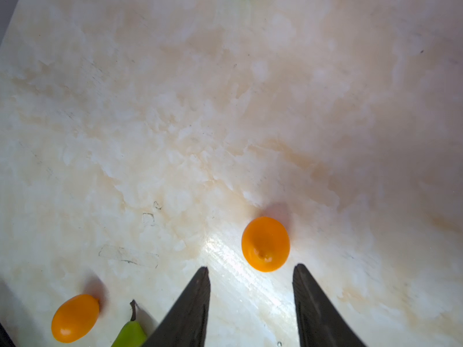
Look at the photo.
**Question:** Looking at this shot, are the fingertips on the left side of the green pear? (yes/no)
**Answer:** no

**Question:** Looking at this image, is the orange at (265, 240) placed to the right or the left of the green pear?
**Answer:** right

**Question:** Considering only the image's vertical axis, to reach the orange at (265, 240), which way does the green pear need to move?
**Answer:** up

